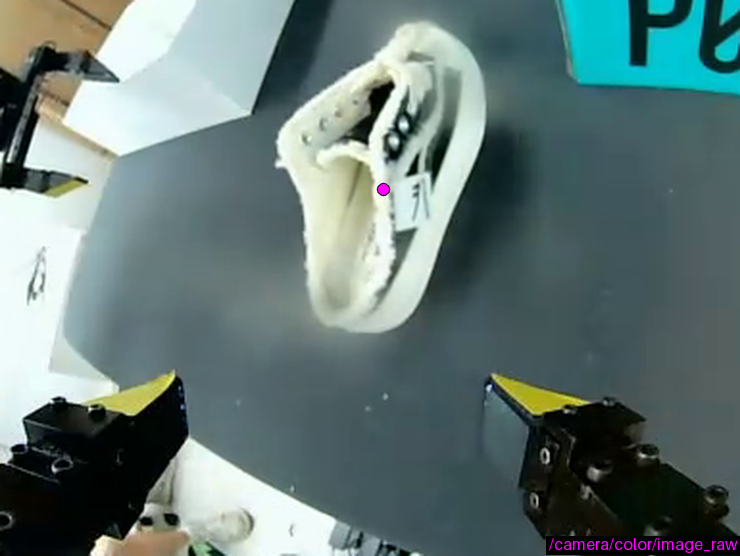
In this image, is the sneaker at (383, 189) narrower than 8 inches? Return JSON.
{"estimate": true}
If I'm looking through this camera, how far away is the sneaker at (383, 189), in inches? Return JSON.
{"estimate_in": 9.6}
